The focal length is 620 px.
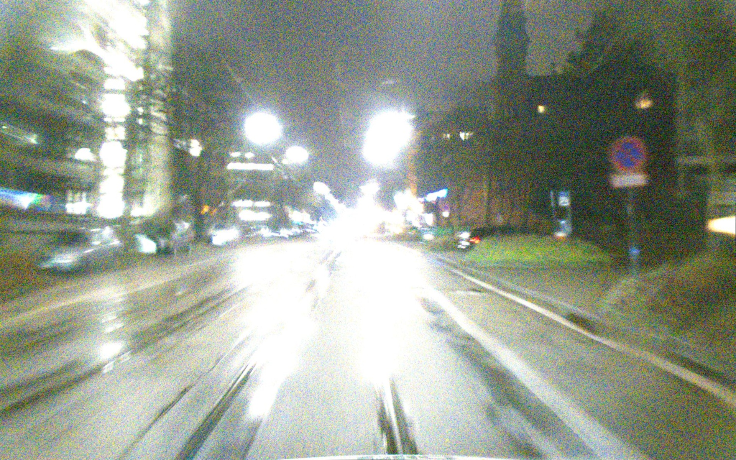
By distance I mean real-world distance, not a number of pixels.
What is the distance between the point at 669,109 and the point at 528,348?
5265 mm

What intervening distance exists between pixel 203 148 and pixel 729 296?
28727 millimetres

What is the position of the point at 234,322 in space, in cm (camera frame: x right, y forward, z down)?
(-215, 954, 141)

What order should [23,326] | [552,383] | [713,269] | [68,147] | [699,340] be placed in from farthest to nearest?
[68,147], [713,269], [23,326], [699,340], [552,383]

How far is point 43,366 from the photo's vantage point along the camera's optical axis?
6.65m

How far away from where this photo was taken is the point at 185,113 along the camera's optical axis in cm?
3278

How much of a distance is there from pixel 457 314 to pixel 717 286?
506 centimetres

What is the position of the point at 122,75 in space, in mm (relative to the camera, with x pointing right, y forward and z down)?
(-9453, 23273, -5394)

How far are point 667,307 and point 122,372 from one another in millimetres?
7813

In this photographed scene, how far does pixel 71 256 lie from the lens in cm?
1860

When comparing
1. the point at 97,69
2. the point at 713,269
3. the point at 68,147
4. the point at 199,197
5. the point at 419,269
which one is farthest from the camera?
the point at 199,197

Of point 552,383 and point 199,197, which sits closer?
point 552,383

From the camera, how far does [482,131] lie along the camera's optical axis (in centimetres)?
3885

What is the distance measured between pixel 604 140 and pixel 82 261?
605 inches

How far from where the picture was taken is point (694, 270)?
1137 cm

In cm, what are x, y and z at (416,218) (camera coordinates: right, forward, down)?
(481, 7000, -80)

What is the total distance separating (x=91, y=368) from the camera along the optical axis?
260 inches

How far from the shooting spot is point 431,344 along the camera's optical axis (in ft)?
26.0

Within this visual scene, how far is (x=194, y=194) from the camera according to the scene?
35329 millimetres

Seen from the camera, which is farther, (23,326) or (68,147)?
(68,147)

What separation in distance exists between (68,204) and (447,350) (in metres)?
50.9

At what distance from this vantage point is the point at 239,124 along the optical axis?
1518 inches

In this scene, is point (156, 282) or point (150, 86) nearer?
point (156, 282)
